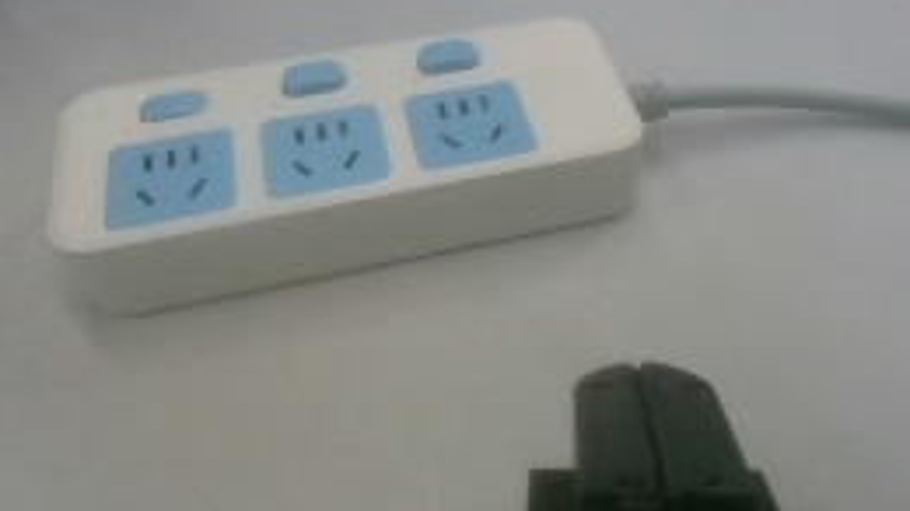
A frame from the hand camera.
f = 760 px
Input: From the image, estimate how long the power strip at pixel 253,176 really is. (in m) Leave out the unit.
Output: 0.163
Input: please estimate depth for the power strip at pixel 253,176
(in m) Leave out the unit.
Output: 0.210
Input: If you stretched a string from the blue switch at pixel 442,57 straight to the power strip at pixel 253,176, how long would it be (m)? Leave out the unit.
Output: 0.070
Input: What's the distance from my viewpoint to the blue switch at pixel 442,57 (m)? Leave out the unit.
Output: 0.237
